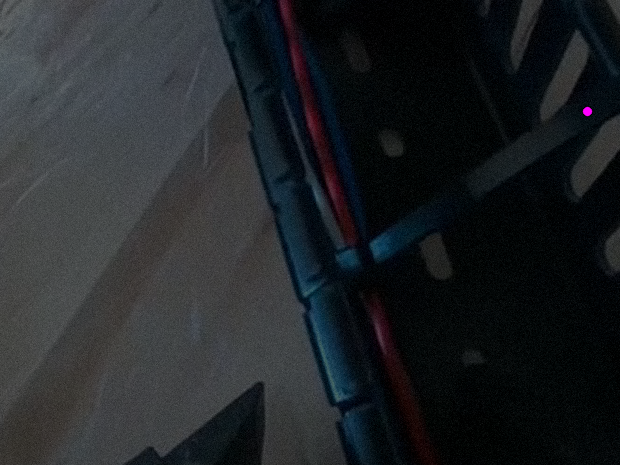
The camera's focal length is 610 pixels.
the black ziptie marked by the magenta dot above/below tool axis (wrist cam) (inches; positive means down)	-2.0
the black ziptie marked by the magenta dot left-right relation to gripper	right
